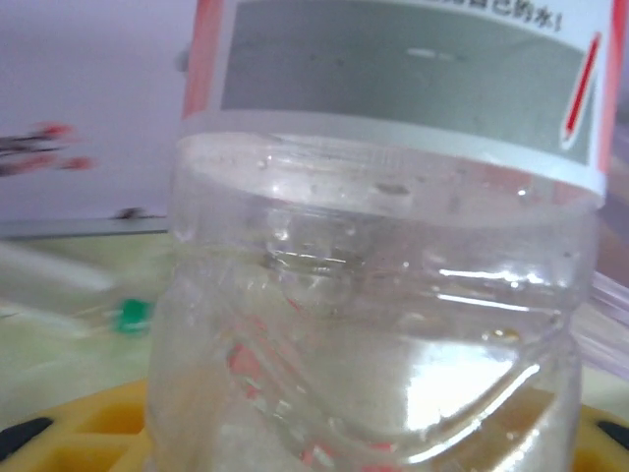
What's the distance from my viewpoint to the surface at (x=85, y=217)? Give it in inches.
about 19.0 in
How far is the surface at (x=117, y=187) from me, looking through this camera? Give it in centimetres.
about 46.6 cm
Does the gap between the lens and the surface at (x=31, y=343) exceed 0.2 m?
yes
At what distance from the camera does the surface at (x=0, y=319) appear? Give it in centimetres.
about 37.5 cm
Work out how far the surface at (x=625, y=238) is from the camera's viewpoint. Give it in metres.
about 0.398 m
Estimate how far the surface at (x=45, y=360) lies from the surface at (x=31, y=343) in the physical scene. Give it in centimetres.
about 2.2 cm
